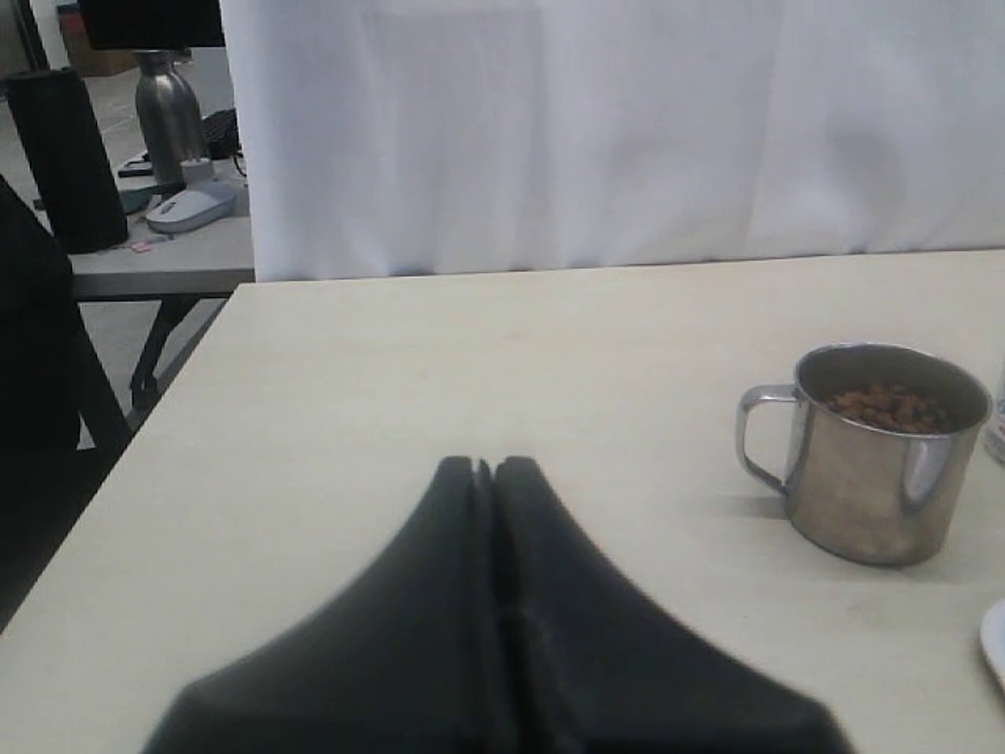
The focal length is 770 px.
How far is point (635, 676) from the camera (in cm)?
6.2
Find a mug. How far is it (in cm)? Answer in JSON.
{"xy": [870, 494], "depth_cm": 35.3}
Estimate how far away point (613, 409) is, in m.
0.50
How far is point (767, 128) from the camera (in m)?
0.63
